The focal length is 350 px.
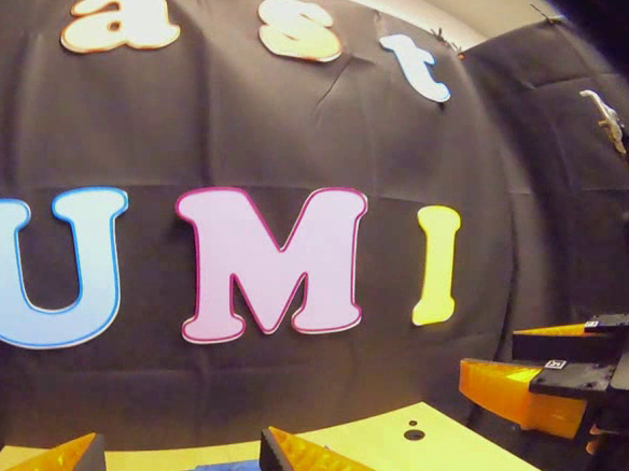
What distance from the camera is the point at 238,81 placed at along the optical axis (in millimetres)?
608

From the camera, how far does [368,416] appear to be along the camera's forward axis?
30.78 inches

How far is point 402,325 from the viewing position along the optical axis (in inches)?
31.06

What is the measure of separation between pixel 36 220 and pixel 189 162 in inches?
11.80

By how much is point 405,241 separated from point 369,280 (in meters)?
0.134

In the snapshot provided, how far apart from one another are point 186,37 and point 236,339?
698 mm

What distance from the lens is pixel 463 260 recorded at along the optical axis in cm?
87.1

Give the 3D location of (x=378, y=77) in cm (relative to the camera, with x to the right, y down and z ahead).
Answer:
(19.4, -42.6, 75.5)

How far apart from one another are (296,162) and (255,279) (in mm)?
267

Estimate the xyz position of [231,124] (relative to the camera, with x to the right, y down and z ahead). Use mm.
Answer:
(-137, -238, 603)

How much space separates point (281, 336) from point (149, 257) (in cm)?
31.4

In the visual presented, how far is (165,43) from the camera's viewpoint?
0.542 m

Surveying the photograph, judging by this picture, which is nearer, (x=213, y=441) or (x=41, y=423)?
(x=41, y=423)

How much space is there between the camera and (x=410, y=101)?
79.1 cm

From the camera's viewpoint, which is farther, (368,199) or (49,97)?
(368,199)

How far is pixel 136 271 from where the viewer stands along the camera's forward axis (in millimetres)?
534

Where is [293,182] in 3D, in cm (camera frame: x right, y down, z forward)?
(-3.6, -11.6, 66.5)

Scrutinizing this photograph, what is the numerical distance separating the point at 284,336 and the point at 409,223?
0.397 meters

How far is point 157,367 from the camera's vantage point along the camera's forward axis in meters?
0.551

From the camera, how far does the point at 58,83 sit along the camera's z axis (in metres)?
0.452

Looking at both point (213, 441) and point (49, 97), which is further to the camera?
point (213, 441)
